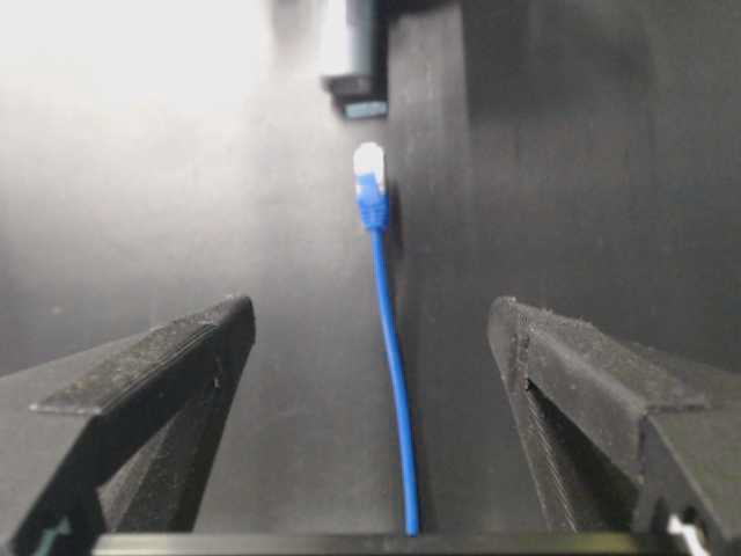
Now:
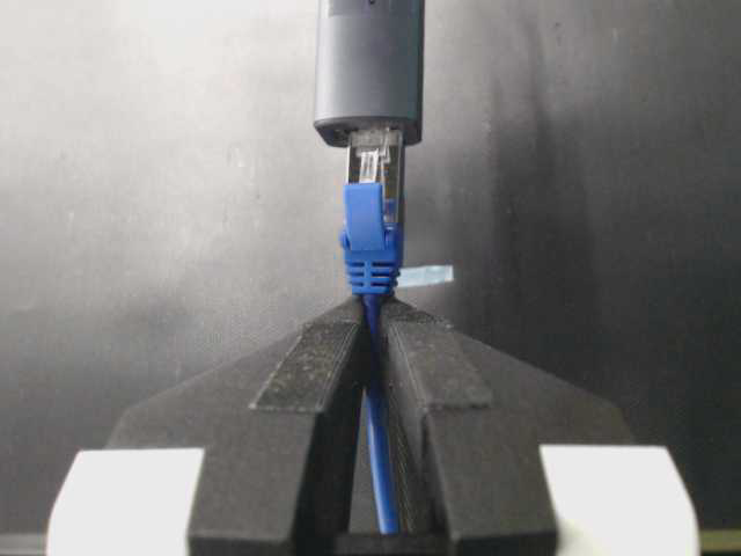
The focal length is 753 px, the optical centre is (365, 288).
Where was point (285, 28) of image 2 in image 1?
out of view
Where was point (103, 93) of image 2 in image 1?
out of view
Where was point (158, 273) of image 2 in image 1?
[185, 111]
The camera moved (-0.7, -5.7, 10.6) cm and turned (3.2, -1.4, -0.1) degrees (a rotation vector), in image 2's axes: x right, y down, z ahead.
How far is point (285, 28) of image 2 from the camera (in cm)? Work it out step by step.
In image 1: out of view, so can't triangulate
Depth ≈ 26.4 cm
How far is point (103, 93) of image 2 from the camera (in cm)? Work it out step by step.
In image 1: out of view, so can't triangulate
Depth ≈ 26.6 cm
